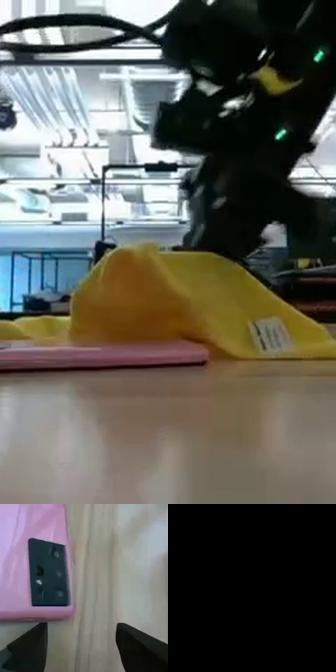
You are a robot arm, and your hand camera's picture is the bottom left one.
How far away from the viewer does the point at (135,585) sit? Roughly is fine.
21 cm.
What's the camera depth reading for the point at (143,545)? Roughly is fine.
It's roughly 24 cm from the lens.
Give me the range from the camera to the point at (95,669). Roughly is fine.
The point at (95,669) sits about 15 cm away.
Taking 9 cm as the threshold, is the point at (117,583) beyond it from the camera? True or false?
True
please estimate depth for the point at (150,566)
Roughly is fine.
The point at (150,566) sits about 24 cm away.
